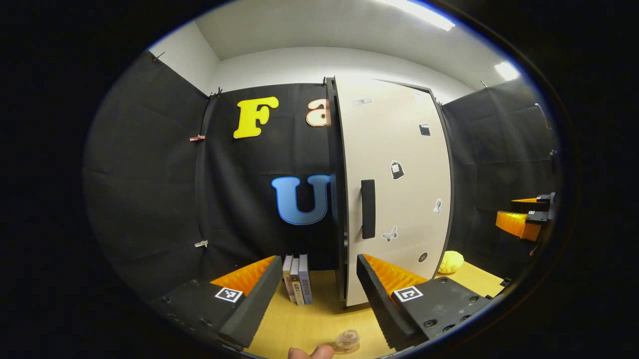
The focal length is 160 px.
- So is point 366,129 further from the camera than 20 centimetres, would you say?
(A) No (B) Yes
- (B) Yes
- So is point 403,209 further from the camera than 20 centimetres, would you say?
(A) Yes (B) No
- (A) Yes
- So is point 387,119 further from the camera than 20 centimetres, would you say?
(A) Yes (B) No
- (A) Yes
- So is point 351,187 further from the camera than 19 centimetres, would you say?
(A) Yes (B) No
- (A) Yes
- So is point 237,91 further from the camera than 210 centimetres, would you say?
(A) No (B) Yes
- (A) No
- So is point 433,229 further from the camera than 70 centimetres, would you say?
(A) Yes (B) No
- (B) No
